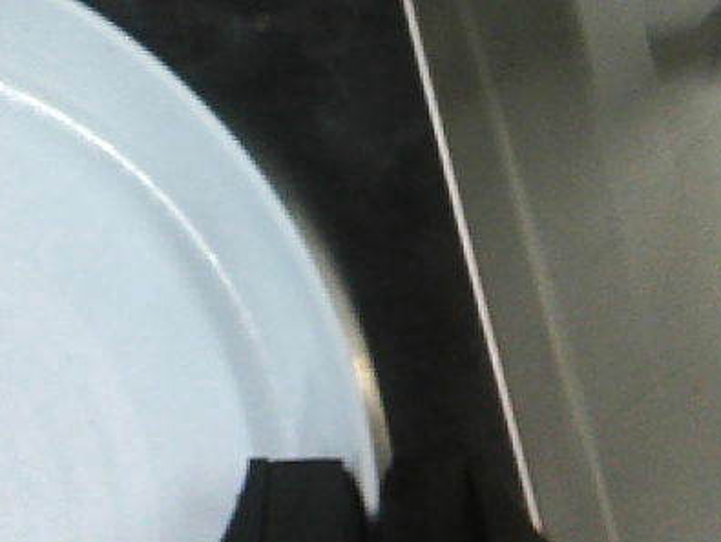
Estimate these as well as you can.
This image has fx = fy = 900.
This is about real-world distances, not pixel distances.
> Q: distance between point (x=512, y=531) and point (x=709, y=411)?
approx 91.8 cm
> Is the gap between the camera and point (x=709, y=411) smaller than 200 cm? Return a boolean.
True
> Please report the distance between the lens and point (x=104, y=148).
14.9 cm or so.
